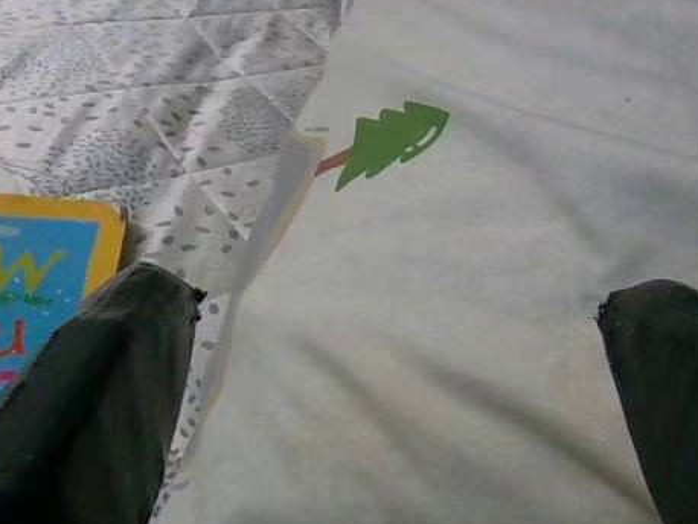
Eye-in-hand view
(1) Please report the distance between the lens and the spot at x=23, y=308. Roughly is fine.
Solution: approximately 29 cm
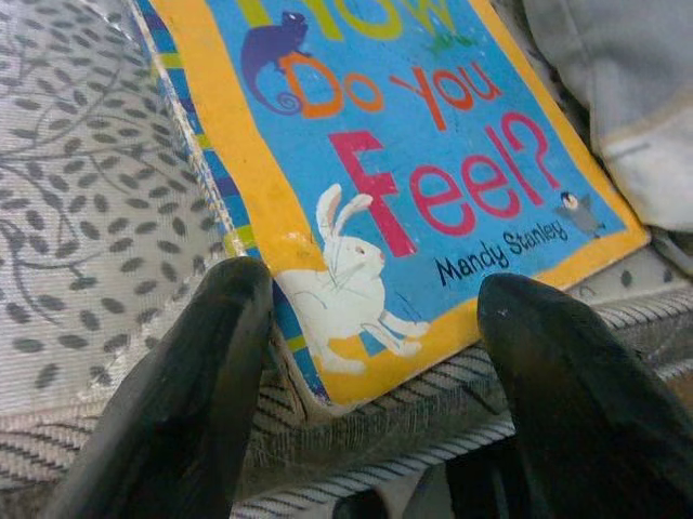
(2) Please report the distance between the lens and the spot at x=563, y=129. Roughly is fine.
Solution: approximately 18 cm
